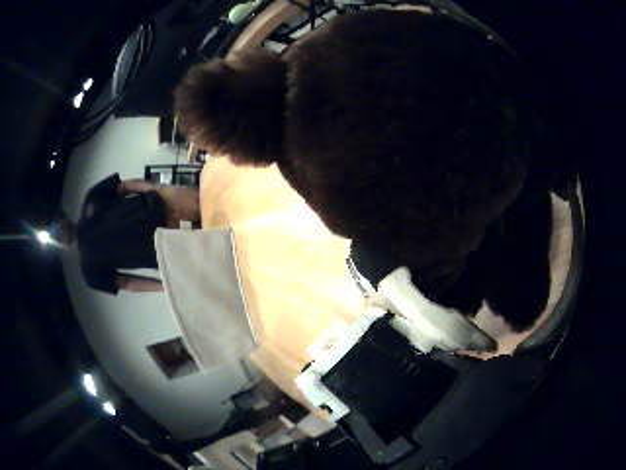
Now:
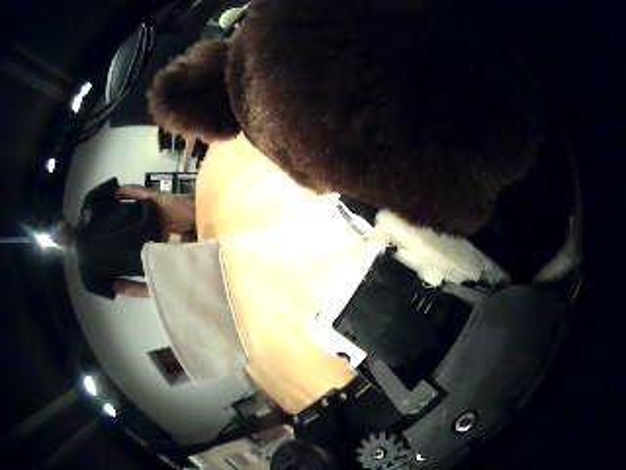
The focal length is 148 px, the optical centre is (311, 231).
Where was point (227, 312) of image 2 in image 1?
[238, 297]
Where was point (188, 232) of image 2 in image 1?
[193, 221]
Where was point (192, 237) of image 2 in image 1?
[197, 226]
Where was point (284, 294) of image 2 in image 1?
[305, 267]
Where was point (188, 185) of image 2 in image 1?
[188, 177]
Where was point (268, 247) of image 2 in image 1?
[291, 226]
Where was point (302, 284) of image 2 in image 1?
[324, 255]
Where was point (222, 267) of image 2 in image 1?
[233, 252]
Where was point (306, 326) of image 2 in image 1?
[325, 294]
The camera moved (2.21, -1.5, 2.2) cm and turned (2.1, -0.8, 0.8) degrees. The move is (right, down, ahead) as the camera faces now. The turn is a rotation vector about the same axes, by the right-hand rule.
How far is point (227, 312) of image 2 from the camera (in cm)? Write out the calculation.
In image 1: (238, 297)
Lens distortion: too large to triangulate
Depth: about 26.3 cm
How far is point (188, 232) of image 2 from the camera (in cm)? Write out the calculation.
In image 1: (193, 221)
Lens distortion: too large to triangulate
Depth: about 58.4 cm
